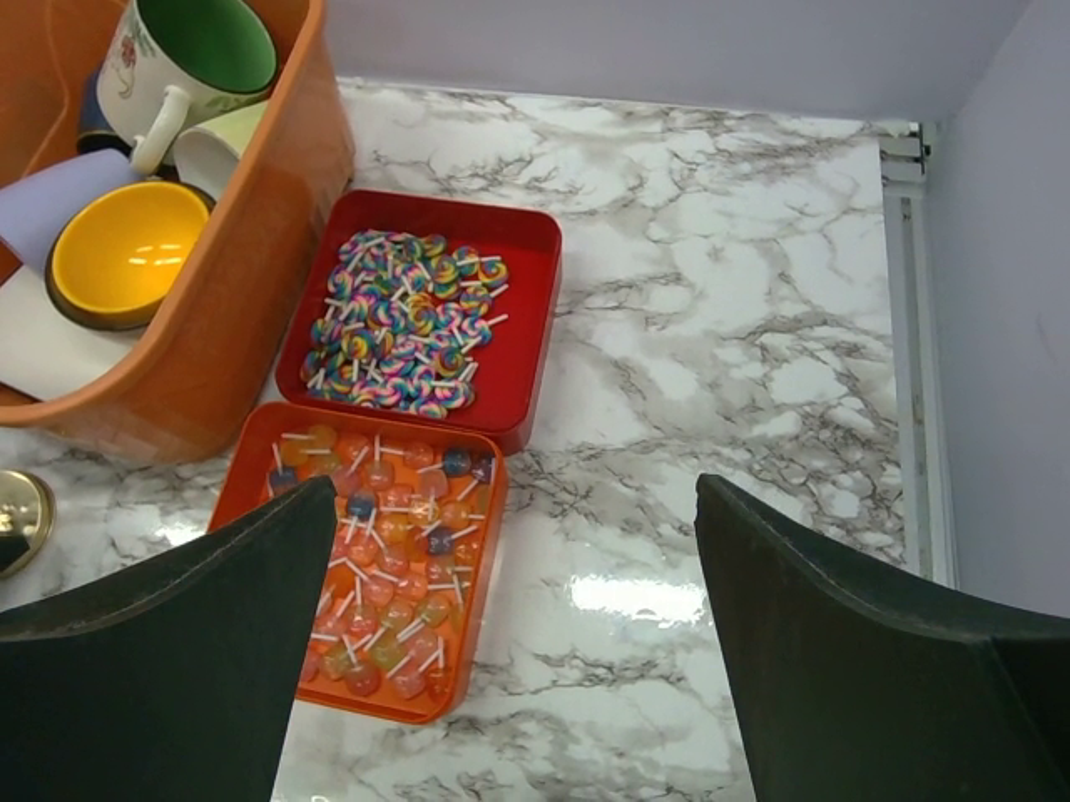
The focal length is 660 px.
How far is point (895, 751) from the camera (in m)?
0.068
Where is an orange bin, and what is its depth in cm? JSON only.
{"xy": [176, 400], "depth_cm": 40.8}
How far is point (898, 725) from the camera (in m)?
0.066
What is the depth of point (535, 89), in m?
0.631
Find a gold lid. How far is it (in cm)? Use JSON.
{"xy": [27, 502], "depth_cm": 49.1}
